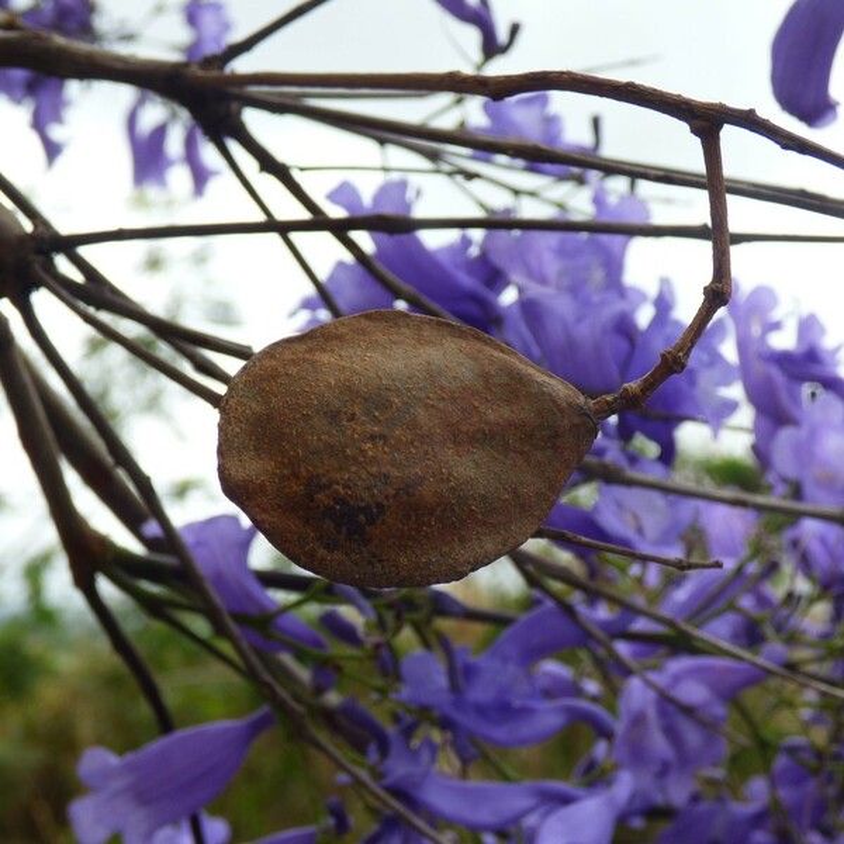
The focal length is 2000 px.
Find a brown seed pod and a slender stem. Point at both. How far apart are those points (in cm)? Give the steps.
Brown seed pod: at (398, 446), depth ≈ 27.0 cm
Slender stem: at (709, 291), depth ≈ 27.5 cm
Offset in the image plane ≈ 4.8 cm
Depth offset = 27.5 - 27.0 = 0.5 cm
Distance = √(offset in the image plane² + depth offset²) = √(4.8² + 0.5²) = 4.8 cm
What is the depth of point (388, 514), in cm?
26.9
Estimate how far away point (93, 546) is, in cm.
40.0
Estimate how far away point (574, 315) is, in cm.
41.2
